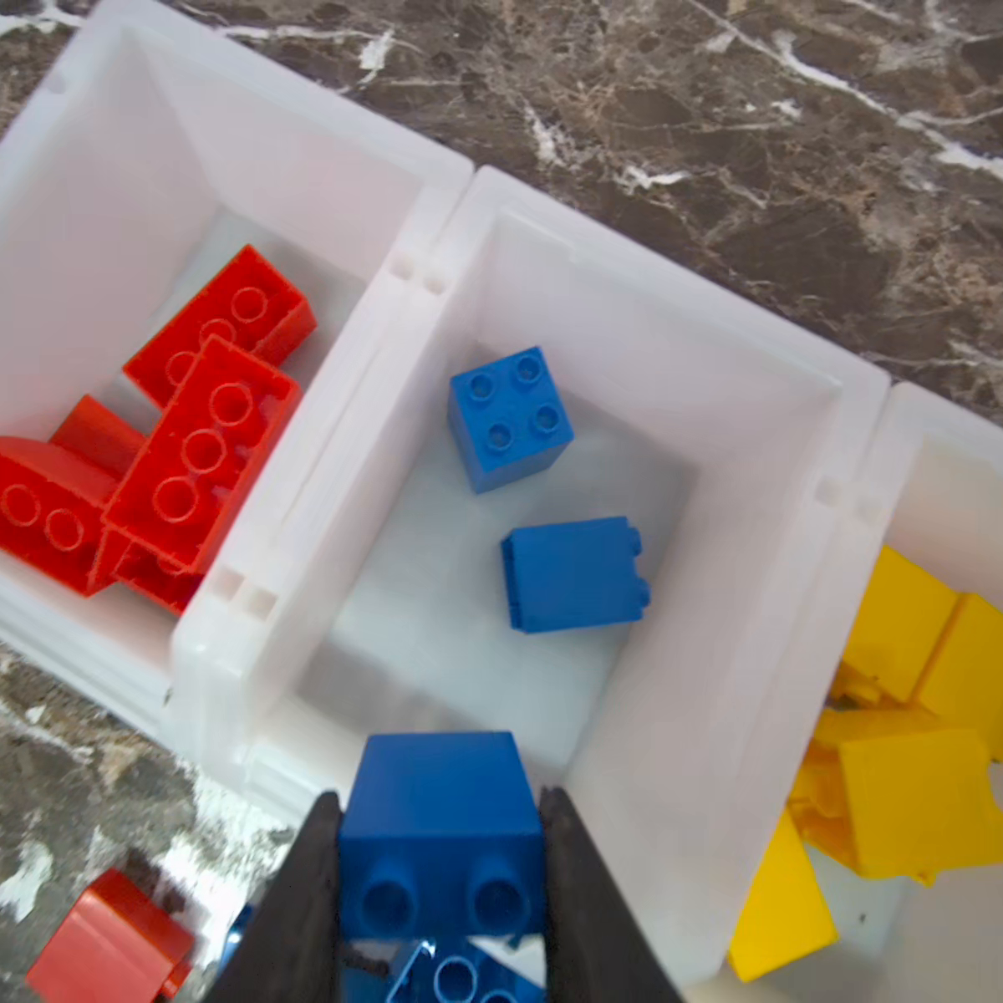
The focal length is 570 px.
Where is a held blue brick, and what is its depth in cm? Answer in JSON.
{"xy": [441, 854], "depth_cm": 7.9}
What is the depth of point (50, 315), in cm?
18.3
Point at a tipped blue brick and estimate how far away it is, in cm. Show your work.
Pixel: (574, 574)
Opposite edges: (506, 584), (636, 567)
Apparent size = sqrt((636 - 506)^2 + (584 - 567)^2) = 131 px
Physical size: about 4.2 cm
Depth = focal length * physical size / apparent size = 570 * 4.2 / 131 = 18.3 cm
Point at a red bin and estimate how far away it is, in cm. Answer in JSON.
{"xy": [28, 217], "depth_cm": 16.1}
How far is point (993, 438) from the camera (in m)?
0.140
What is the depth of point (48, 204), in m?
0.165
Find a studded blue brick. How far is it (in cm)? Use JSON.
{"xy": [510, 414], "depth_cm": 18.2}
